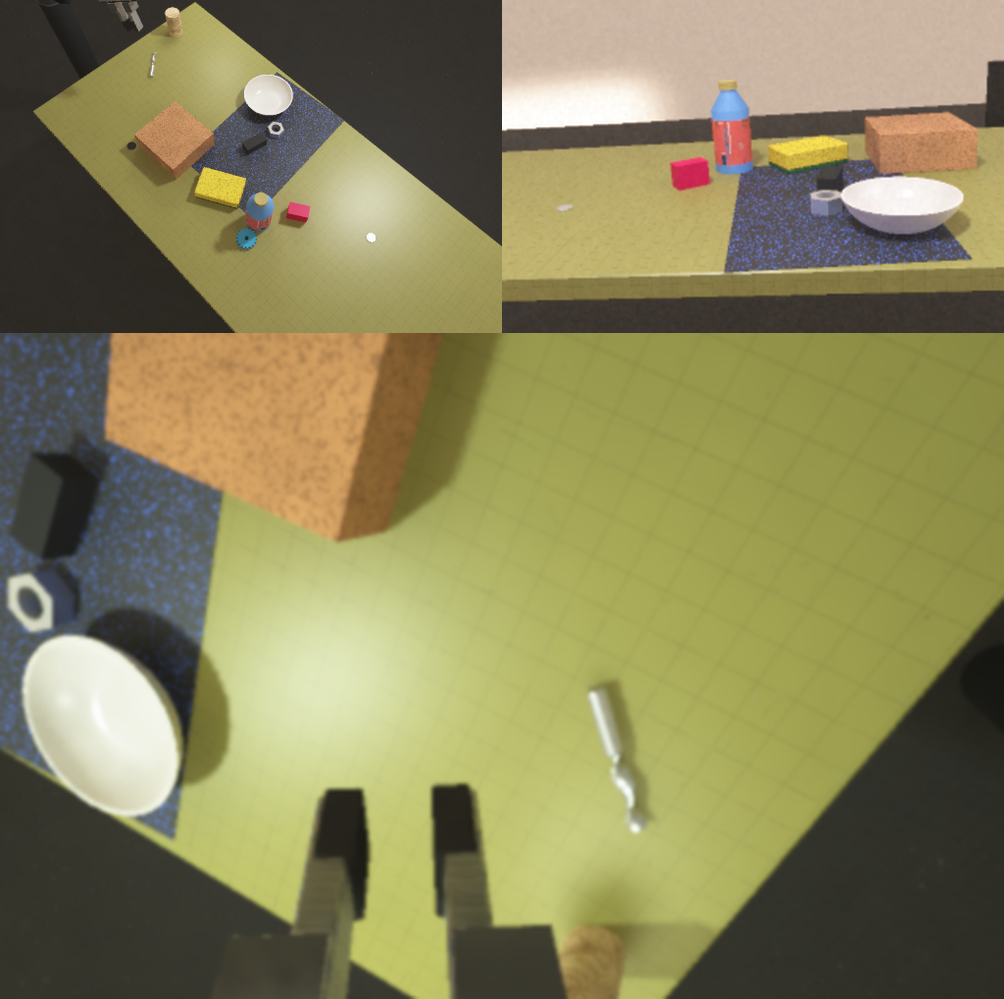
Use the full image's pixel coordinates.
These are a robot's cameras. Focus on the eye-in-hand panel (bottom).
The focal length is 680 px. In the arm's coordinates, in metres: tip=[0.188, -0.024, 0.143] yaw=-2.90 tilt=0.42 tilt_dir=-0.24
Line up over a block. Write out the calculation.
Block: at (52, 504)
Going straight down, the gripper lands at: (565, 632)
Gap right in the image ≈ -0.326 m
Gap up in the image ≈ 0.075 m
Image right, in the arm's axes = (cos(yaw), sin(yaw)) = (cos(-2.90), sin(-2.90)) = (-0.971, -0.239)
Image up, in the arm's axes = (-sin(yaw), cos(yaw)) = (0.239, -0.971)
Move = gap right · image right + gap up · image up = -0.326 · (-0.971, -0.239) + 0.075 · (0.239, -0.971) = (0.334, 0.005) m
Goal = tip + move = (0.188, -0.024) + (0.334, 0.005) = (0.522, -0.019) m
Distance to move = √(0.334² + 0.005²) = 0.334 m
Lined up to begin with (within 0.02 m)? 0.334 ≥ 0.02, so no
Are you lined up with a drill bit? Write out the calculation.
Drill bit: at (615, 750)
Going straight down, the gripper lands at: (565, 632)
Gap right in the image ≈ 0.033 m
Gap up in the image ≈ -0.064 m
Image right, in the arm's axes = (cos(yaw), sin(yaw)) = (cos(-2.90), sin(-2.90)) = (-0.971, -0.239)
Image up, in the arm's axes = (-sin(yaw), cos(yaw)) = (0.239, -0.971)
Move = gap right · image right + gap up · image up = 0.033 · (-0.971, -0.239) + (-0.064) · (0.239, -0.971) = (-0.047, 0.054) m
Goal = tip + move = (0.188, -0.024) + (-0.047, 0.054) = (0.141, 0.030) m
Distance to move = √((-0.047)² + 0.054²) = 0.072 m
Lined up (within 0.02 m)? 0.072 ≥ 0.02, so no
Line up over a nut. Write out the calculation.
Nut: at (52, 597)
Going straight down, the gripper lands at: (565, 632)
Gap right in the image ≈ -0.361 m
Gap up in the image ≈ 0.015 m
Image right, in the arm's axes = (cos(yaw), sin(yaw)) = (cos(-2.90), sin(-2.90)) = (-0.971, -0.239)
Image up, in the arm's axes = (-sin(yaw), cos(yaw)) = (0.239, -0.971)
Move = gap right · image right + gap up · image up = -0.361 · (-0.971, -0.239) + 0.015 · (0.239, -0.971) = (0.354, 0.072) m
Goal = tip + move = (0.188, -0.024) + (0.354, 0.072) = (0.542, 0.048) m
Distance to move = √(0.354² + 0.072²) = 0.361 m
Lined up to begin with (within 0.02 m)? 0.361 ≥ 0.02, so no
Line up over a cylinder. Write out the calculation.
Cylinder: at (591, 980)
Going straight down, the gripper lands at: (565, 632)
Gap right in the image ≈ 0.033 m
Gap up in the image ≈ -0.196 m
Image right, in the arm's axes = (cos(yaw), sin(yaw)) = (cos(-2.90), sin(-2.90)) = (-0.971, -0.239)
Image up, in the arm's axes = (-sin(yaw), cos(yaw)) = (0.239, -0.971)
Move = gap right · image right + gap up · image up = 0.033 · (-0.971, -0.239) + (-0.196) · (0.239, -0.971) = (-0.079, 0.182) m
Goal = tip + move = (0.188, -0.024) + (-0.079, 0.182) = (0.109, 0.158) m
Distance to move = √((-0.079)² + 0.182²) = 0.198 m
Lined up to begin with (within 0.02 m)? 0.198 ≥ 0.02, so no
